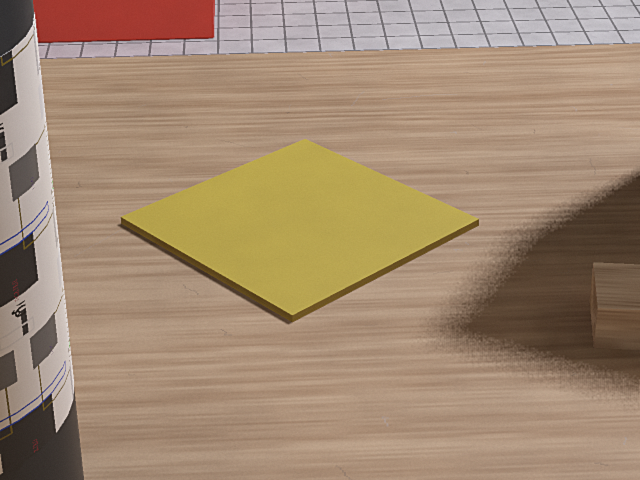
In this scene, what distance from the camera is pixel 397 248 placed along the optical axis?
0.580 metres

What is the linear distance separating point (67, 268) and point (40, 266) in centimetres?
18.1

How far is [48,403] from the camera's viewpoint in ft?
1.354

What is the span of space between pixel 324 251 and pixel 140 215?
79mm

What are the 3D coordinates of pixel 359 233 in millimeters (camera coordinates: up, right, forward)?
(3, 16, 590)

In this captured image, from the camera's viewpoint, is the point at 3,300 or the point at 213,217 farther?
the point at 213,217

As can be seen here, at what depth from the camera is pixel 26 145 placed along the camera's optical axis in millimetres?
377

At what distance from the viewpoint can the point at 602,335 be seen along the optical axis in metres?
0.523

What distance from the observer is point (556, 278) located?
1.858 feet

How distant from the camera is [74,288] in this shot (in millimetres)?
562

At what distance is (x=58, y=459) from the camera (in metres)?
0.424

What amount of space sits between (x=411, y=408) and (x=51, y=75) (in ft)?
1.041

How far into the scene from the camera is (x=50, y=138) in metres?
0.673

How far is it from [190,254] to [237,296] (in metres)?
0.032

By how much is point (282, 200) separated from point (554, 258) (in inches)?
4.48

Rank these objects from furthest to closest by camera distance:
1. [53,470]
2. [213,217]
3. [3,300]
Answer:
[213,217] → [53,470] → [3,300]

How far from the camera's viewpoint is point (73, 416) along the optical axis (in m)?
0.435

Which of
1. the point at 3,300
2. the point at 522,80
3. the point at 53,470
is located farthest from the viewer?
the point at 522,80

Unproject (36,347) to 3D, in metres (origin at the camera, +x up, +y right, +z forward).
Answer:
(-0.029, -0.076, 0.401)

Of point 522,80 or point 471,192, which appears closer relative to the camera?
point 471,192

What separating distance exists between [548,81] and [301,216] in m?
0.181

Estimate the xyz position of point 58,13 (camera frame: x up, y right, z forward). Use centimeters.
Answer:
(36.3, -41.9, 240.6)
